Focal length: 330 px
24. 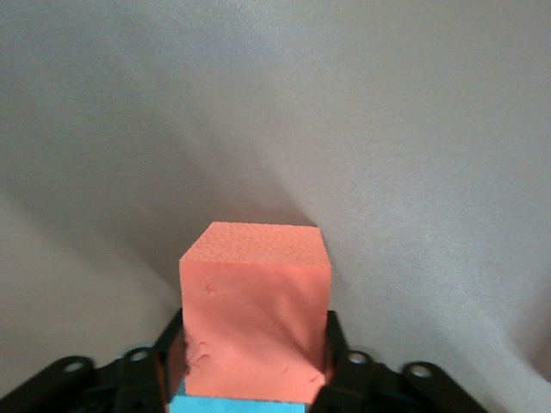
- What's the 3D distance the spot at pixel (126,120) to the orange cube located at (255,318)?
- 12.4 cm
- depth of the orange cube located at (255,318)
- 12.9 cm
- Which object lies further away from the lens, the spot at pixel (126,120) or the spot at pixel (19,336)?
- the spot at pixel (19,336)
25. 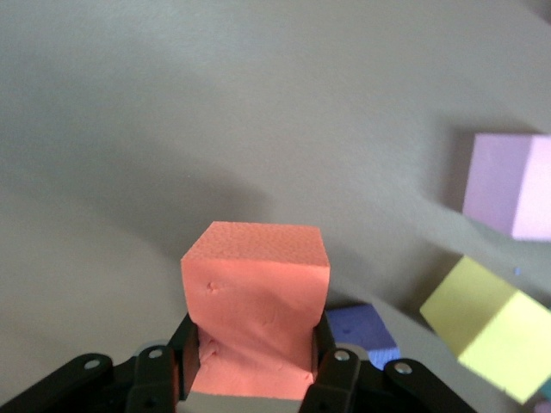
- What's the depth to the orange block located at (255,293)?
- 13.1 cm
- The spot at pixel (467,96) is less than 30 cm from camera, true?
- yes
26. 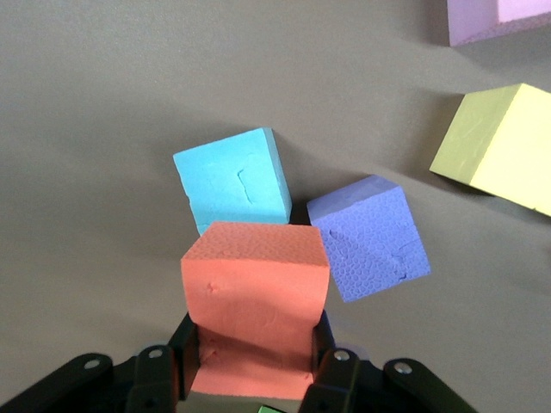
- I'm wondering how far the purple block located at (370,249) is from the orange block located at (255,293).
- 10.3 cm
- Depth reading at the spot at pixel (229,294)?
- 13.0 cm
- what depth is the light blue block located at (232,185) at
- 20.1 cm
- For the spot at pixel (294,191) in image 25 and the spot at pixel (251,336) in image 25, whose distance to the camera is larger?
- the spot at pixel (294,191) in image 25
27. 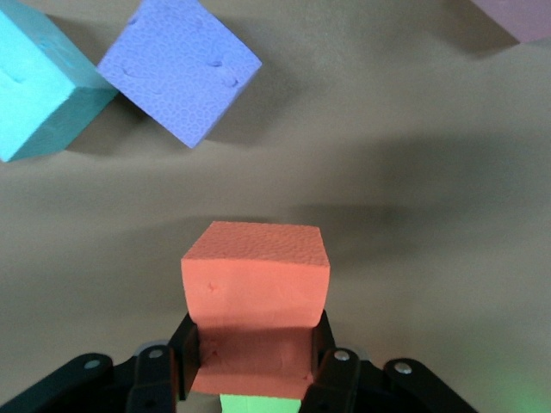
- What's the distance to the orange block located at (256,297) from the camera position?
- 13.0 cm
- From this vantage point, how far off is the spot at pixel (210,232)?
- 15.7 cm
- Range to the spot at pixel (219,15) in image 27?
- 21.6 cm
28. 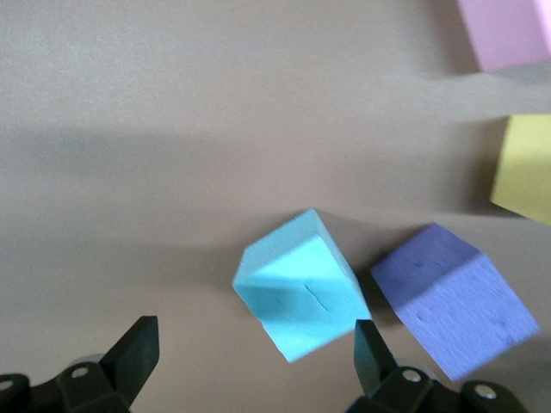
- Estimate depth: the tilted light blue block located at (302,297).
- 18.4 cm
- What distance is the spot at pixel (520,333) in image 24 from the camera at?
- 19.3 cm
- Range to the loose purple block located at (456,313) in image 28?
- 18.7 cm
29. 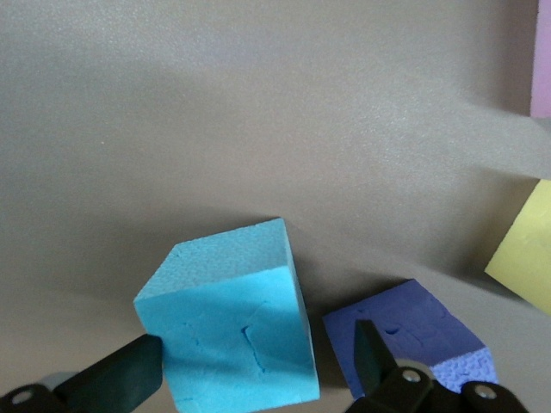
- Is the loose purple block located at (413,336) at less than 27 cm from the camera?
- yes
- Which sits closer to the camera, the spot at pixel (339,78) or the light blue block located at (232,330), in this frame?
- the light blue block located at (232,330)
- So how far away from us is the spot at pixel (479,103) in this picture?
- 16.6 cm
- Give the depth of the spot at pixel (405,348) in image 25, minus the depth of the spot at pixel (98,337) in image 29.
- 10.0 cm
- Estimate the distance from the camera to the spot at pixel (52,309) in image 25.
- 28.0 cm
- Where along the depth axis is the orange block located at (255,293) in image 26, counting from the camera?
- 13.0 cm
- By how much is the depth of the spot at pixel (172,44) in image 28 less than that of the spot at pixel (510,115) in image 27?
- 4.1 cm
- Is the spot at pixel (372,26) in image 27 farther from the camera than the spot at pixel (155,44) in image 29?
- yes
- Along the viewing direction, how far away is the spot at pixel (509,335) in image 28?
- 19.0 cm
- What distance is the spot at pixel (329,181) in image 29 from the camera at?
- 17.2 cm
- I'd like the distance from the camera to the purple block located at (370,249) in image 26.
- 20.9 cm
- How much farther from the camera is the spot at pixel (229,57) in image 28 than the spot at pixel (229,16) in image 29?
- 6.4 cm
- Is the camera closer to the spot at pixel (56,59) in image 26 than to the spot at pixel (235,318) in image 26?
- no
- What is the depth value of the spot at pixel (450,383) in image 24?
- 10.1 cm
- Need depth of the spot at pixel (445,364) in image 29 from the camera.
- 13.2 cm
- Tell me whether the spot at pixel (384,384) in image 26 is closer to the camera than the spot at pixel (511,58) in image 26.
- yes
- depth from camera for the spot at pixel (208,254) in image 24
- 13.2 cm
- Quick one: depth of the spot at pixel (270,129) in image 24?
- 17.4 cm
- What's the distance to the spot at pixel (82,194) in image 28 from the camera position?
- 23.9 cm
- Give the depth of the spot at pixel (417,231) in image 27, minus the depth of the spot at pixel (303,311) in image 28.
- 8.8 cm
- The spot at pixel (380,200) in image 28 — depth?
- 23.4 cm
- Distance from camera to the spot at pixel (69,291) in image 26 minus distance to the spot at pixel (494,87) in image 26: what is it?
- 6.0 cm
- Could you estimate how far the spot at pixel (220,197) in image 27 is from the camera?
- 25.1 cm
